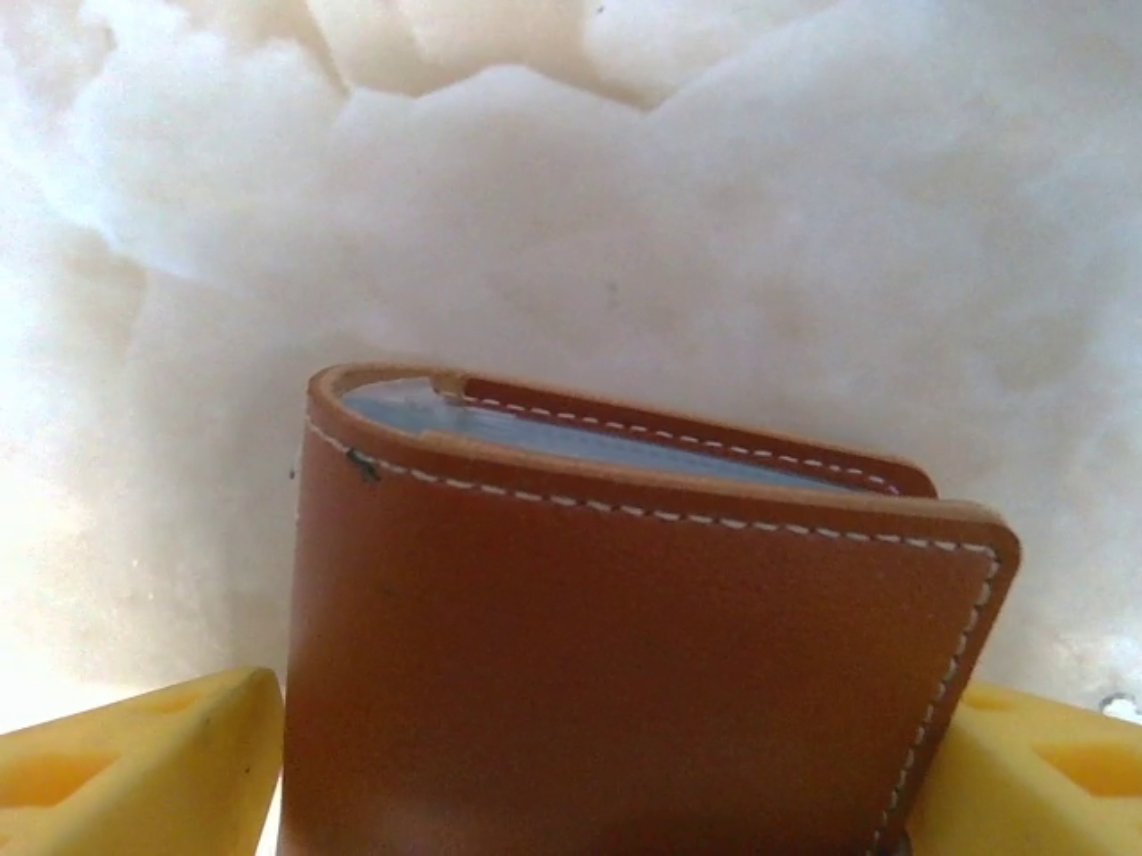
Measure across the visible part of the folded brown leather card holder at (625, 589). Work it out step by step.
Real size ~ 6.9 cm
Edge pixels: (293, 608), (985, 641)
Size in pixels = sqrt((985 - 293)**2 + (641 - 608)**2) = 693 px
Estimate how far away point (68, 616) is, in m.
0.099
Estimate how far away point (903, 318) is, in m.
0.084
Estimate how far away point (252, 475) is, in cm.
9.2
